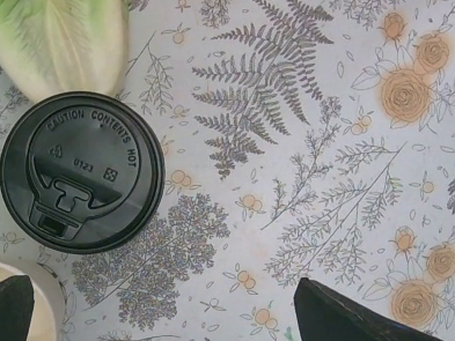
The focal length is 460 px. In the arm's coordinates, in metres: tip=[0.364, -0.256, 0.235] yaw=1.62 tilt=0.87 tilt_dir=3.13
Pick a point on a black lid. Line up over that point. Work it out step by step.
Black lid: pixel (82, 160)
Going straight down, the gripper lands at: (147, 253)
Error right in the picture ≈ -0.038 m
Error up in the picture ≈ 0.056 m
Picture right, in the arm's axes = (cos(yaw), sin(yaw)) = (cos(1.62), sin(1.62)) = (-0.049, 0.999)
Picture up, in the arm's axes = (-sin(yaw), cos(yaw)) = (-0.999, -0.049)
Move = error right * picture right + error up * picture up = -0.038 * (-0.049, 0.999) + 0.056 * (-0.999, -0.049) = (-0.054, -0.041) m
Target = tip + move = (0.364, -0.256) + (-0.054, -0.041) = (0.310, -0.297) m
Length of the move = sqrt((-0.054)^2 + (-0.041)^2) = 0.068 m
Lined up to begin with (within 0.02 m)? 0.068 >= 0.02, so no
